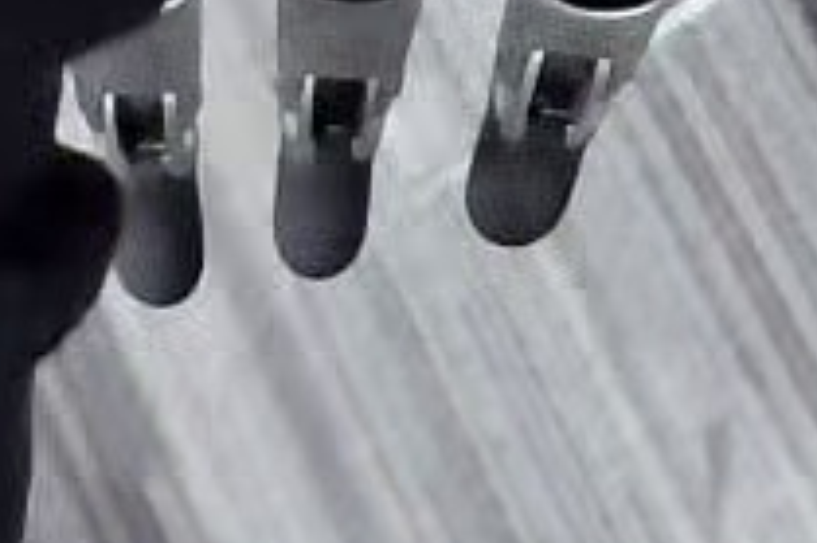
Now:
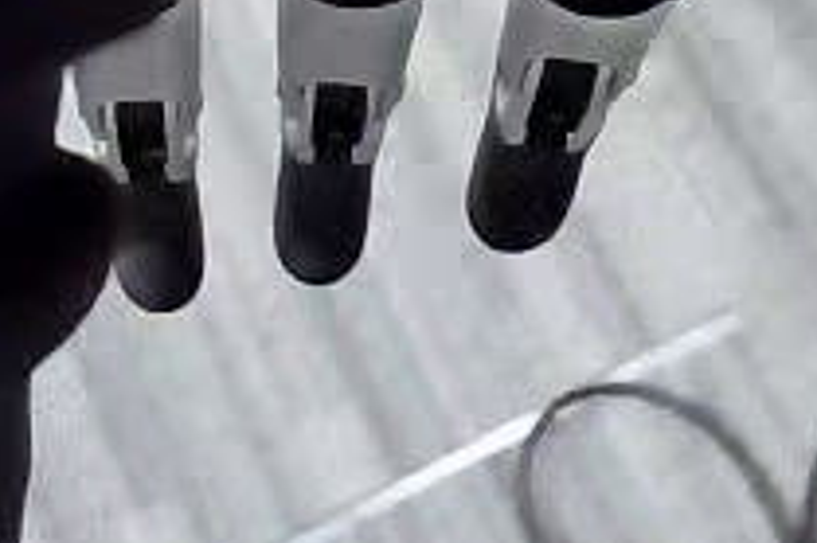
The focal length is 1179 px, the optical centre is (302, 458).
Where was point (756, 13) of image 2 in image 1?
out of view
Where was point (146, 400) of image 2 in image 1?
out of view
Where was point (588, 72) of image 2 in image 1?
on the gripper
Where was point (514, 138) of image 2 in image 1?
on the gripper
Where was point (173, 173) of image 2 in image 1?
on the gripper
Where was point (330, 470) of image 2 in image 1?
hidden
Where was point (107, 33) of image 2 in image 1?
on the gripper
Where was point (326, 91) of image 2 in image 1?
on the gripper
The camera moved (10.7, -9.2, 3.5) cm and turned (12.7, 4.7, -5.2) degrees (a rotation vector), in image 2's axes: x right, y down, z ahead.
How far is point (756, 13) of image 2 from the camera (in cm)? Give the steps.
Match in image 1: out of view, so can't triangulate
Estimated depth: about 54.9 cm
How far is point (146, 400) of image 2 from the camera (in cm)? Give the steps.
Match in image 1: out of view, so can't triangulate
Estimated depth: about 64.4 cm
